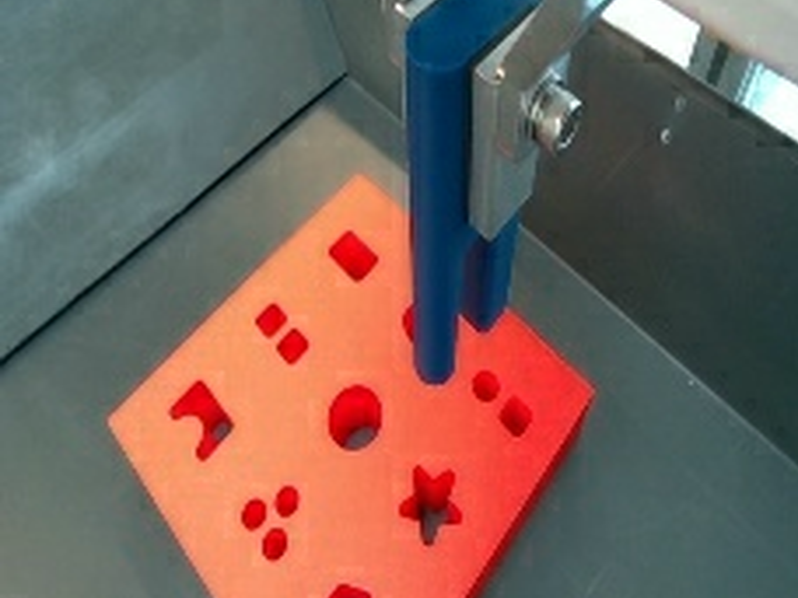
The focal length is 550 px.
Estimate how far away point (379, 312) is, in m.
0.390
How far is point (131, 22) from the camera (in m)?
0.477
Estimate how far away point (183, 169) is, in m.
0.496
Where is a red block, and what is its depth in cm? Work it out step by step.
Position in the image: (295, 445)
Edge pixels: (206, 321), (473, 588)
Apparent size = sqrt((473 - 206)**2 + (588 - 321)**2) = 378 px
Real size ~ 22.8 cm
Distance from the camera = focal length * real size / apparent size = 550 * 22.8 / 378 = 33.2 cm
